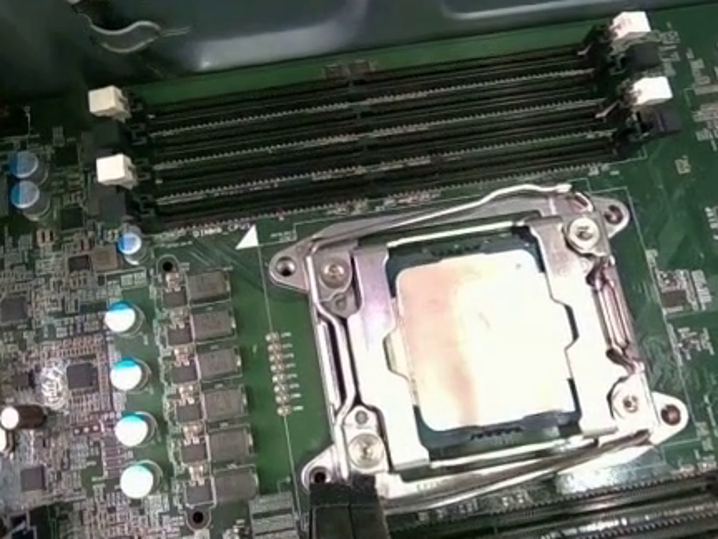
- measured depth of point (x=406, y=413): 0.17 m
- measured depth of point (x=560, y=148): 0.19 m
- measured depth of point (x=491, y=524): 0.17 m
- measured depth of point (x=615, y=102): 0.19 m
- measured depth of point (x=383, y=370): 0.17 m
